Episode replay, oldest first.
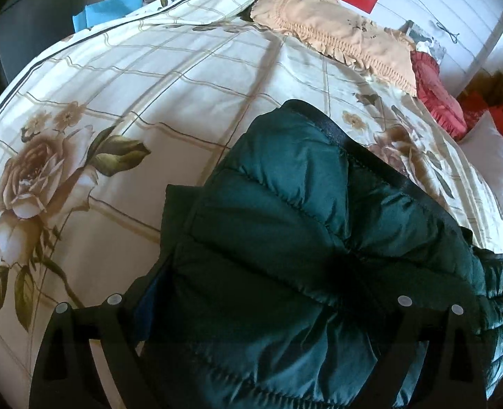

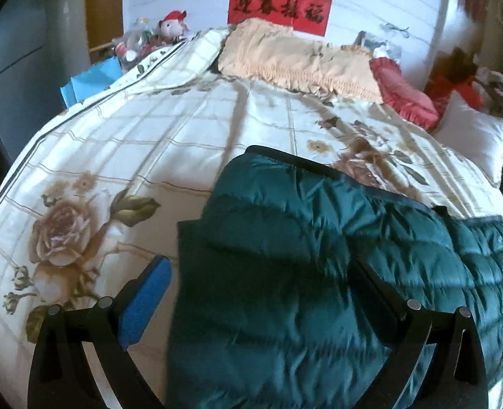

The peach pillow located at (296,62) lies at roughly 65.2cm from the camera.
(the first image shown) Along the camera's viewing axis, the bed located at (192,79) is 23.9cm out.
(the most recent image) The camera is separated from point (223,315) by 10.3cm.
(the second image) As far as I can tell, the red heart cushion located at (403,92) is 61.9cm from the camera.
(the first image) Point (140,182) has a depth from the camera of 16.2cm.
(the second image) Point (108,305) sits 6.3cm from the camera.
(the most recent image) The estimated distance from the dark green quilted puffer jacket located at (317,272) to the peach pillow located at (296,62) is 79.3cm.
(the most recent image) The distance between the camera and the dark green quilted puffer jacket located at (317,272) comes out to 11.3cm.
